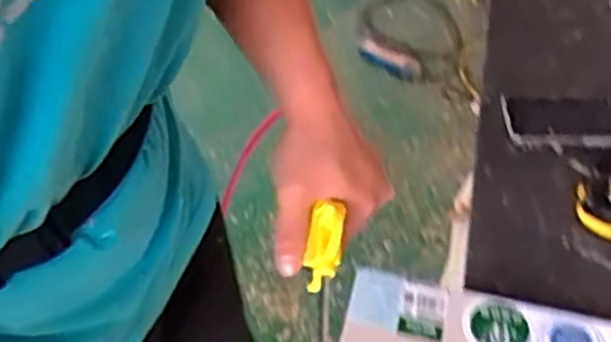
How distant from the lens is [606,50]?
89.6cm

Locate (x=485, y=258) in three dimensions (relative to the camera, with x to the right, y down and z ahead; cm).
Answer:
(16.9, 8.2, 67.8)

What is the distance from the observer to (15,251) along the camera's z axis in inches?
17.38

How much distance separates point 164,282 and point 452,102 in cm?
141.2

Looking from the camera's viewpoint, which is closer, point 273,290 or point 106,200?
point 106,200

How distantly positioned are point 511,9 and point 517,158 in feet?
0.919

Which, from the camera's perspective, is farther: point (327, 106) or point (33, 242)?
point (327, 106)

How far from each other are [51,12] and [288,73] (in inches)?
8.79

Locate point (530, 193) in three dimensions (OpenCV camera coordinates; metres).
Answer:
(0.229, 0.024, 0.740)

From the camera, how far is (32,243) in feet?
1.460

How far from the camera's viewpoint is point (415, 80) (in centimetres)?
197.3

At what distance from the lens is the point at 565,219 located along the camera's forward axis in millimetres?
723

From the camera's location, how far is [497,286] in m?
0.657

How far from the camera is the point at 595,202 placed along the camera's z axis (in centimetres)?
70.4

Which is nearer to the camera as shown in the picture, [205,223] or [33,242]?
[33,242]

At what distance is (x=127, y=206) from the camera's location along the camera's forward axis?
51.4cm

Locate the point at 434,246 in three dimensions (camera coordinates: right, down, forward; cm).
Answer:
(29.5, 17.2, 165.4)

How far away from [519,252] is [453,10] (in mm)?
1615

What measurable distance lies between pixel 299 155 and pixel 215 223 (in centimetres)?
21.9

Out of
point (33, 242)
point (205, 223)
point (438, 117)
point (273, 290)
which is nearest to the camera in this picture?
point (33, 242)

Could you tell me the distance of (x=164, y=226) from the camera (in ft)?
1.934

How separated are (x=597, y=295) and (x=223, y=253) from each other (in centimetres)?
35.1

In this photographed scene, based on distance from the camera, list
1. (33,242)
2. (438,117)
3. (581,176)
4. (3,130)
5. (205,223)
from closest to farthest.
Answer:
(3,130) < (33,242) < (205,223) < (581,176) < (438,117)
